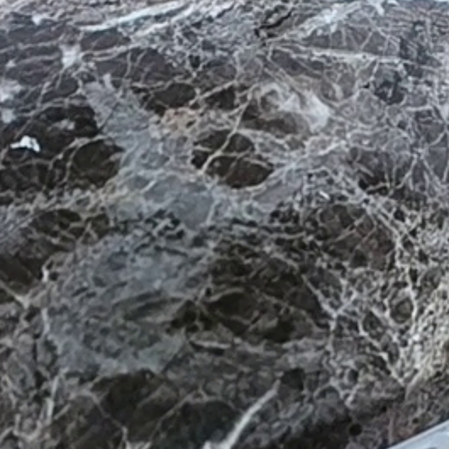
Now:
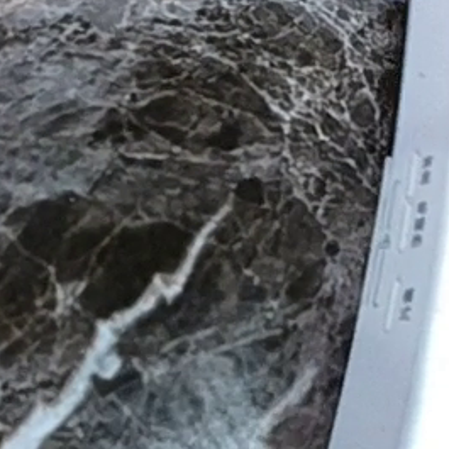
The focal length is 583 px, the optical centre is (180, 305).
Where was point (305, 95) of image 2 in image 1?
[354, 295]
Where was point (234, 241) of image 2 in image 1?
[274, 420]
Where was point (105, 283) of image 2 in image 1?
[165, 446]
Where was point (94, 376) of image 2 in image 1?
out of view
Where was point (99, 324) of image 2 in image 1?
out of view
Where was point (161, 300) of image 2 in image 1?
out of view
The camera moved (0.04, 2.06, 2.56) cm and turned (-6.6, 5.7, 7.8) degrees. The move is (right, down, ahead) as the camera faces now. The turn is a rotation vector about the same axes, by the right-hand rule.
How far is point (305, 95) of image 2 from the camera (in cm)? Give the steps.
In image 1: (354, 295)
Lens distortion: too large to triangulate
Depth: about 11.5 cm
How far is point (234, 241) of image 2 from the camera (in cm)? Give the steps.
In image 1: (274, 420)
Lens distortion: small
Without the rotation = (274, 420) rotated by (6.6, -5.7, -7.8) degrees = (224, 341)
Disparity in y = 341 - 241 = 100 px
Pixels from centre = 341 - 305 = 36 px
Depth = (focal length * move down - pixels from centre * move ahead) / disparity = (583 * 2.06 - 36 * 2.56) / 100 = (1200.98 - 92.16) / 100 = 1108.82 / 100 = 11.1 cm
